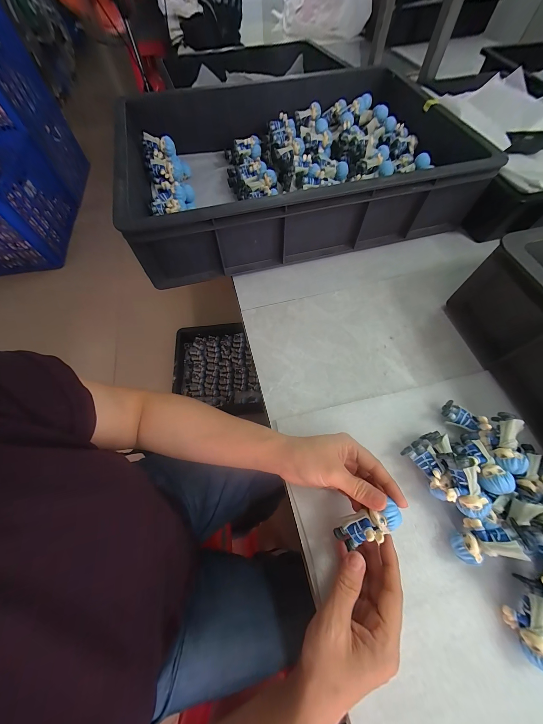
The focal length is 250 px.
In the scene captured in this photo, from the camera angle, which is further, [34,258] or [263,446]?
[34,258]

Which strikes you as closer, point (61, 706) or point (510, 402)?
point (61, 706)

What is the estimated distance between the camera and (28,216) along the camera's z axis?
4.784 feet

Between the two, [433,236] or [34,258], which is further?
[34,258]

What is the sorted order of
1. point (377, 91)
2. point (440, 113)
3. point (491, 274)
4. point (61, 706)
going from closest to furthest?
point (61, 706) → point (491, 274) → point (440, 113) → point (377, 91)

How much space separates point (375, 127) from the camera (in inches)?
21.24

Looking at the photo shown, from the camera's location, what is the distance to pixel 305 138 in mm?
496

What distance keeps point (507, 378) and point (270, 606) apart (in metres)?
0.486

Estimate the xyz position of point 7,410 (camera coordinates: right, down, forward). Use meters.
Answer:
(-0.175, 0.032, 0.163)

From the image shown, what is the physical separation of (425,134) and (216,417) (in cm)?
68.9

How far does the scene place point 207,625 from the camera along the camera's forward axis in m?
0.364

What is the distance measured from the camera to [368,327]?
1.277 ft

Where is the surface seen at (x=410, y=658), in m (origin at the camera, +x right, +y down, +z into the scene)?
(0.127, 0.271, 0.225)

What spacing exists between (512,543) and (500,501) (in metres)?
0.040

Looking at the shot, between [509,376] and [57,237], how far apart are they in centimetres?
222.9

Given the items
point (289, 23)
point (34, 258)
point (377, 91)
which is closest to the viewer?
point (377, 91)

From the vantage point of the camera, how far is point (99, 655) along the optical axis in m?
0.165

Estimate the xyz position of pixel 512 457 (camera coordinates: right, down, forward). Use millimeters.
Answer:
(254, 100, 260)

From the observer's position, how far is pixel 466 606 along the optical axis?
24.0 cm

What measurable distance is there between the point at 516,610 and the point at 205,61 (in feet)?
4.121

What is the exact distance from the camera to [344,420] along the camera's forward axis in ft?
1.038

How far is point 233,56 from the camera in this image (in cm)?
78.7

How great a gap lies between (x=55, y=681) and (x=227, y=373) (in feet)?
3.252
